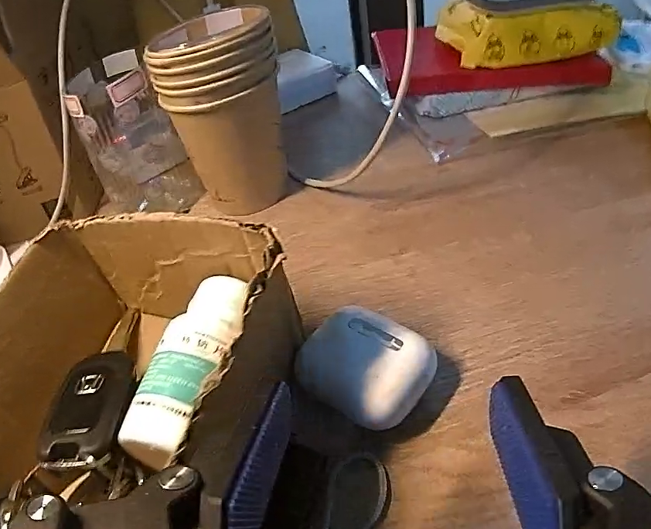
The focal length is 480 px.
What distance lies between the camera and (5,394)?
178 mm

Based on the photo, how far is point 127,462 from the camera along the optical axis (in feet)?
0.502

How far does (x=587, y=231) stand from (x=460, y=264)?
0.077 metres

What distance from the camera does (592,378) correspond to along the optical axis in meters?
0.176

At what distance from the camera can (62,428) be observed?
0.152 meters

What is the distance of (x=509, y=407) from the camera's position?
10.0 centimetres

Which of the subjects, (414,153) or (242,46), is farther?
(414,153)

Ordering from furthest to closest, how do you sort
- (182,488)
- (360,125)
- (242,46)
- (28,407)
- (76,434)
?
(360,125), (242,46), (28,407), (76,434), (182,488)

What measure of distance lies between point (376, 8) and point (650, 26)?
0.288 metres

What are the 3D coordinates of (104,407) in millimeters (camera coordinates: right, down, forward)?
(-86, 54, 164)

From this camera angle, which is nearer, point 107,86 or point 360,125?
point 107,86

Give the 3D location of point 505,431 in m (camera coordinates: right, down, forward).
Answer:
(0.041, 0.040, 0.101)

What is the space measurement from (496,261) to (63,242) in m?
0.218

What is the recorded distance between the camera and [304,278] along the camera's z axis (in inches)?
9.77

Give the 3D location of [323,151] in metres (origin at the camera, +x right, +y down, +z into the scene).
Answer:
(-0.002, -0.079, 0.330)

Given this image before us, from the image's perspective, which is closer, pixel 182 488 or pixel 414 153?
pixel 182 488

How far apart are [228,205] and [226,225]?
117 millimetres

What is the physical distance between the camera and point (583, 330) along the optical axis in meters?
0.193

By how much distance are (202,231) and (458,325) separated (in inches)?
4.69

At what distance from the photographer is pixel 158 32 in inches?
14.14

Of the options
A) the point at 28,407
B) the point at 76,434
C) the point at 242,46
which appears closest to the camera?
the point at 76,434

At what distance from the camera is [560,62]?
0.307 m

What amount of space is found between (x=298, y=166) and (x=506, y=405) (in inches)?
9.88
